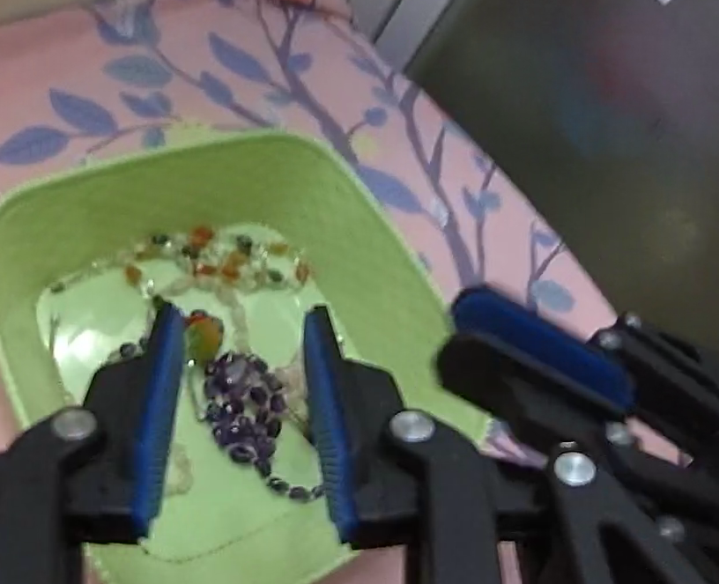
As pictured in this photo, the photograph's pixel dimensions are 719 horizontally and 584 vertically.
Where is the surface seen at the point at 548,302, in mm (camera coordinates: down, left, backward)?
(11, -132, -364)

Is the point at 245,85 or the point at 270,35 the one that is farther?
the point at 270,35

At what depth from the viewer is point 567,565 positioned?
0.204 ft

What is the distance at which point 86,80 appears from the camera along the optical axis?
0.270m

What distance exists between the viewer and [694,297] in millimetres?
488

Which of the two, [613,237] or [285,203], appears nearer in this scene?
[285,203]

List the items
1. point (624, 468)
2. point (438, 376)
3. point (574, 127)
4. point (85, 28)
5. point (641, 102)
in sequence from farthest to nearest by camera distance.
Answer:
point (574, 127), point (641, 102), point (85, 28), point (438, 376), point (624, 468)

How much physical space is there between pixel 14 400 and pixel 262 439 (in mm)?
106

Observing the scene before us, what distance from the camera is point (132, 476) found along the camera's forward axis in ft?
0.230

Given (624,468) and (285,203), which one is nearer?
(624,468)

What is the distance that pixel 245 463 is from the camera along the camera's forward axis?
216 mm

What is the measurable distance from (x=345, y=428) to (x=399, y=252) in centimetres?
16.8

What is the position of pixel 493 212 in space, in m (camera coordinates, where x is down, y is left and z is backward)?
(-0.054, -0.098, -0.381)

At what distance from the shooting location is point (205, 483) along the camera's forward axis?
8.06 inches

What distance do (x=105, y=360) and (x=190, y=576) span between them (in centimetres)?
9.7

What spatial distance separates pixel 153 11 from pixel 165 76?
56 millimetres

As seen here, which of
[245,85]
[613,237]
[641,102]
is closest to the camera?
[245,85]

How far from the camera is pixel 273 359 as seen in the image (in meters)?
0.244

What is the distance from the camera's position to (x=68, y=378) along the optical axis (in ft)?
0.637

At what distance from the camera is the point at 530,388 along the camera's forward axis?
0.403 feet

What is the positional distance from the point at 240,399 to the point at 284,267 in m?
0.075

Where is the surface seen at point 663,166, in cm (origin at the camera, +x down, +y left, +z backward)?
(-9.9, -28.7, -43.9)

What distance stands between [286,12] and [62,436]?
39.9cm
